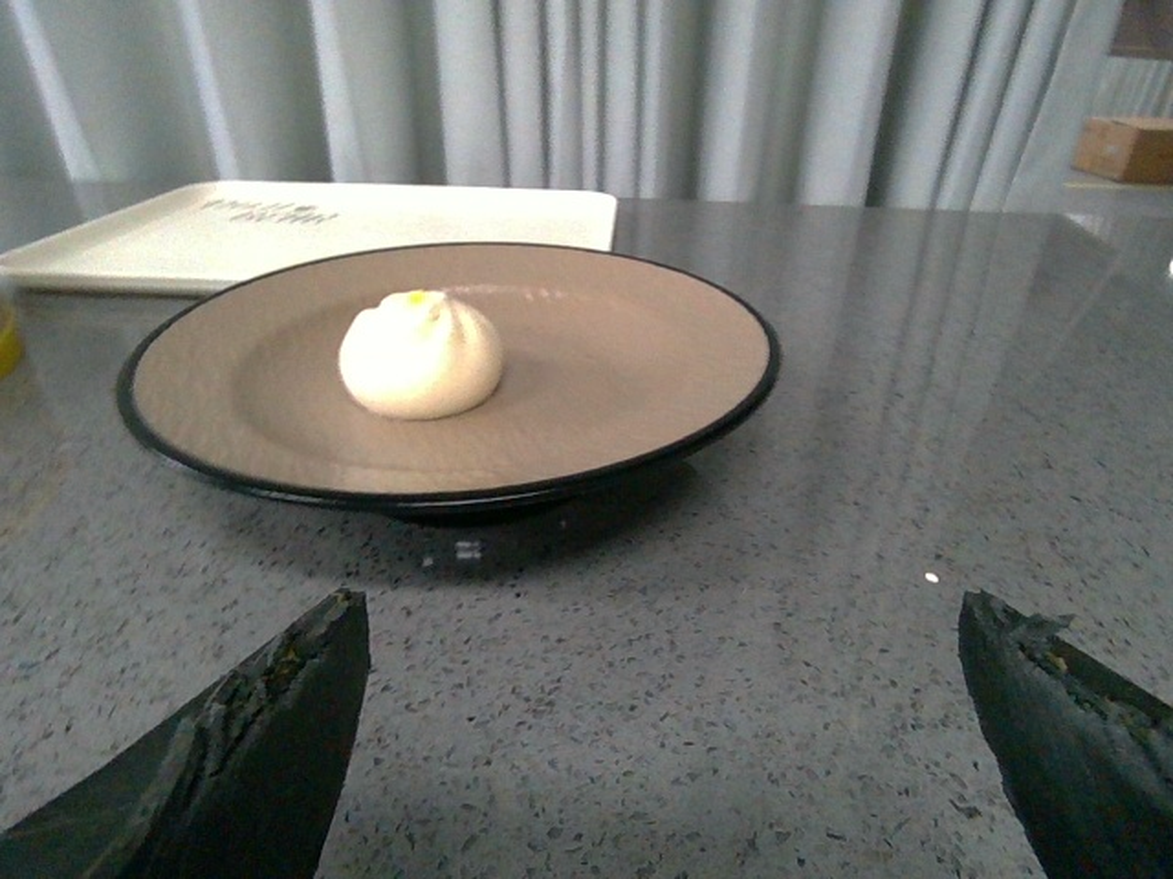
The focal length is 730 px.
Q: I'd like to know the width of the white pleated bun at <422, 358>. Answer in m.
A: 0.058 meters
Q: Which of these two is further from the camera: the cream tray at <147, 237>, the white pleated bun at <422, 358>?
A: the cream tray
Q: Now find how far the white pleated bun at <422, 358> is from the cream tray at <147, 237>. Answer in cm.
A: 43.2 centimeters
